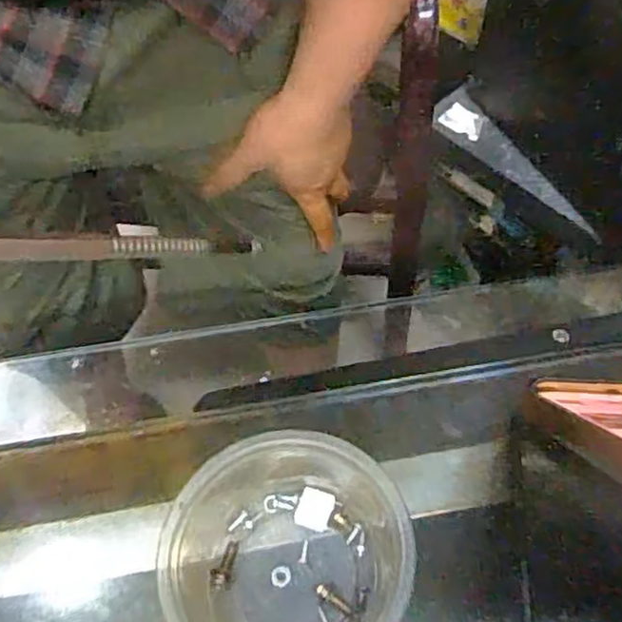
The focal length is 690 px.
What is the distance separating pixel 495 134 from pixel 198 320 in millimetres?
443

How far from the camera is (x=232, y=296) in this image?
835mm

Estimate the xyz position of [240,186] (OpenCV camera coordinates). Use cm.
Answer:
(-5.9, -10.5, 58.1)

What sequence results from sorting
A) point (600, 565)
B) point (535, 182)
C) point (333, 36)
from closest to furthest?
point (600, 565) < point (333, 36) < point (535, 182)

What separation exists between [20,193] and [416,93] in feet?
1.846

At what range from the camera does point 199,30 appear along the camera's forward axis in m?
0.477

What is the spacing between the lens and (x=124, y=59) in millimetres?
481

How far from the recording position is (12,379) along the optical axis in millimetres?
924

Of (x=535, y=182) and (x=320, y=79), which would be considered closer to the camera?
(x=320, y=79)

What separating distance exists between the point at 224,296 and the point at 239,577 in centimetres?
60.3

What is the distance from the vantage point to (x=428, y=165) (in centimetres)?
96.4

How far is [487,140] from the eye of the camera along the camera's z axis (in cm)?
86.4

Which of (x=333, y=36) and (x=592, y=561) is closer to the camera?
(x=592, y=561)

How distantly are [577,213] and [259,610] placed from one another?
2.193 ft

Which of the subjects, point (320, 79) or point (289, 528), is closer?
point (289, 528)

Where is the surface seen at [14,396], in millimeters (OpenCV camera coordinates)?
(-379, 108, 917)

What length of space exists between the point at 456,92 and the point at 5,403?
2.367 ft

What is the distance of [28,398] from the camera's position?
91.0cm

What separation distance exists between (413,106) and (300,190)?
17.59 inches

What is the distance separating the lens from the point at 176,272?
0.825 m

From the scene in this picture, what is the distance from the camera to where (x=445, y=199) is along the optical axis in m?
0.978

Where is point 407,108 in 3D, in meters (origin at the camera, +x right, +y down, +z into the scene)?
(0.136, -0.283, 0.943)

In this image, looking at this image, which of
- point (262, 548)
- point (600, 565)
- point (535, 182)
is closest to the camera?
point (600, 565)
